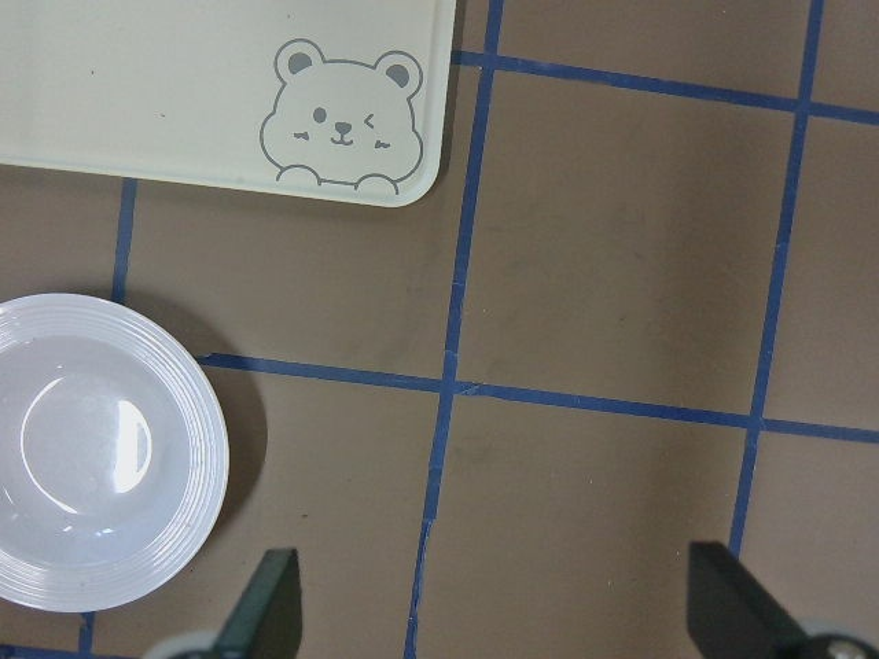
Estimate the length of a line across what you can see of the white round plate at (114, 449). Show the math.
True span ≈ 21.7 cm
Opposite edges: (113, 304), (113, 606)
Span in the image = 606 - 304 = 302 px
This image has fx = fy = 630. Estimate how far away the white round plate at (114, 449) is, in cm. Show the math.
Distance from the camera = focal length * true span / span in the image = 630 * 21.7 / 302 = 45.3 cm
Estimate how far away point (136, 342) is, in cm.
43.8
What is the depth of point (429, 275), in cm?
47.2
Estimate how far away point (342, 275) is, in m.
0.47
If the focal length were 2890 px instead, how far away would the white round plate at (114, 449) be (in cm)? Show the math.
Distance from the camera = focal length * true span / span in the image = 2890 * 21.7 / 302 = 207.7 cm
